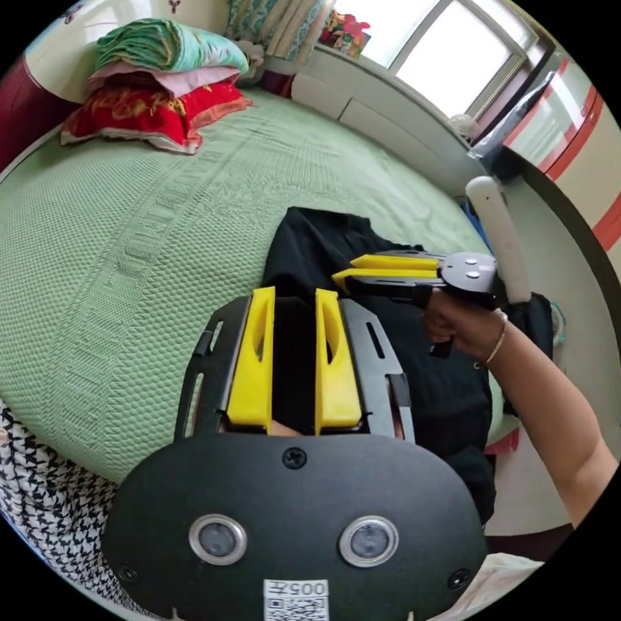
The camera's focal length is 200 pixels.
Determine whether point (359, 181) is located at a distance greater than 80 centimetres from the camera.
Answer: No
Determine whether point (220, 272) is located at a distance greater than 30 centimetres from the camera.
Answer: No
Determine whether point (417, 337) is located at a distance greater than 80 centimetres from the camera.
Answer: No
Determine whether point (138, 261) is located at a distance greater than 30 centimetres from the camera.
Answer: No
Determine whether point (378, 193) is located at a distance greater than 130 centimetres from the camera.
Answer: No
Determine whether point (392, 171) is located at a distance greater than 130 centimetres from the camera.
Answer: No
